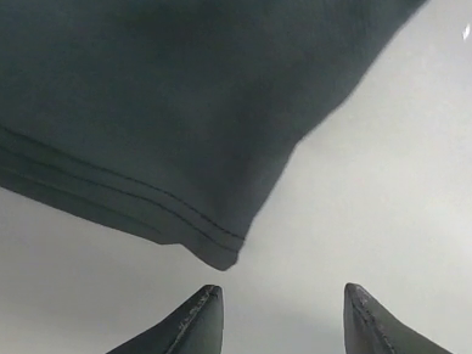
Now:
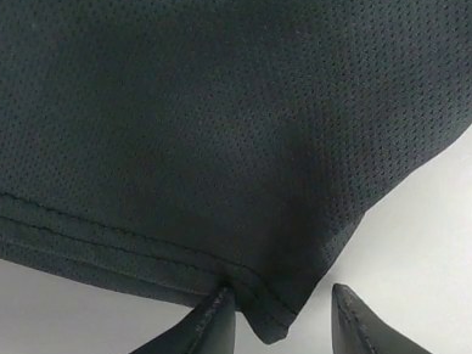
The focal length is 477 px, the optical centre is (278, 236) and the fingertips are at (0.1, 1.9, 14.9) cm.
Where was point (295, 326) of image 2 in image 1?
[244, 253]
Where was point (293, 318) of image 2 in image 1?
[241, 243]
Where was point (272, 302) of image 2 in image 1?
[222, 236]
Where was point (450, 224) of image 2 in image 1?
[352, 173]
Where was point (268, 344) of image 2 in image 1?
[221, 271]
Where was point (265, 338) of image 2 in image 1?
[218, 266]
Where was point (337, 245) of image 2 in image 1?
[267, 186]
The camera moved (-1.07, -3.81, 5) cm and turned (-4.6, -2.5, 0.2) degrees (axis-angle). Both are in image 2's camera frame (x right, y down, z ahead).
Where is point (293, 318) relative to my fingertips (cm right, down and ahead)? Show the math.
Match in image 1: (241, 243)
Lens distortion: small
With the camera's turn undone = (241, 243) rotated by (4.6, 2.5, -0.2) degrees = (262, 205)
Shift in y = 205 - 318 = -113 px
Pixels from centre = 205 - 236 = -31 px
Depth = (focal length * move down - pixels from centre * move ahead) / shift = (477 * (-3.81) - (-31) * 5) / (-113) = (-1817.37 - (-155)) / (-113) = -1662.37 / (-113) = 14.7 cm
Right of the camera = (x - centre x) * depth / focal length = (293 - 278) * 14.7 / 477 = 0.5 cm
Down from the camera = (y - centre y) * depth / focal length = (318 - 236) * 14.7 / 477 = 2.5 cm
From the fingertips = (right, down, depth) - fingertips = (0.5, 2.5, 14.7) - (0.1, 1.9, 14.9) = (0.4, 0.6, -0.2) cm
Between the fingers? yes
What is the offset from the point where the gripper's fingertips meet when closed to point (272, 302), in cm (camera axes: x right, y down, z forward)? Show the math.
Match in image 1: (222, 236)
Lens distortion: small
With the camera's turn undone = (222, 236) rotated by (4.6, 2.5, -0.2) degrees = (243, 198)
Shift in y = 198 - 302 = -104 px
Pixels from centre = 198 - 236 = -38 px
Depth = (focal length * move down - pixels from centre * move ahead) / shift = (477 * (-3.81) - (-38) * 5) / (-104) = (-1817.37 - (-190)) / (-104) = -1627.37 / (-104) = 15.6 cm
Right of the camera = (x - centre x) * depth / focal length = (272 - 278) * 15.6 / 477 = -0.2 cm
Down from the camera = (y - centre y) * depth / focal length = (302 - 236) * 15.6 / 477 = 2.2 cm
From the fingertips = (right, down, depth) - fingertips = (-0.2, 2.2, 15.6) - (0.1, 1.9, 14.9) = (-0.3, 0.3, 0.7) cm
Between the fingers? yes
